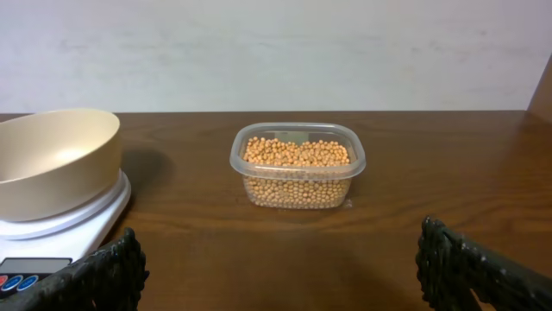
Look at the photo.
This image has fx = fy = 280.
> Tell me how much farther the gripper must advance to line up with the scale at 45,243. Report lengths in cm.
14.6 centimeters.
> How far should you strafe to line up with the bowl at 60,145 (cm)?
Left: 28.8 centimeters.
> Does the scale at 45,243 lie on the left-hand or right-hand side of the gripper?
Left.
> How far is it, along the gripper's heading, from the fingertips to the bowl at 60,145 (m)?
0.270 meters.
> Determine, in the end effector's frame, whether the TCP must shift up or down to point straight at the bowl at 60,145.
Down.
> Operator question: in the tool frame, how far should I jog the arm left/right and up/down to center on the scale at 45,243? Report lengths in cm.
Left: 23.4 centimeters, then down: 12.9 centimeters.
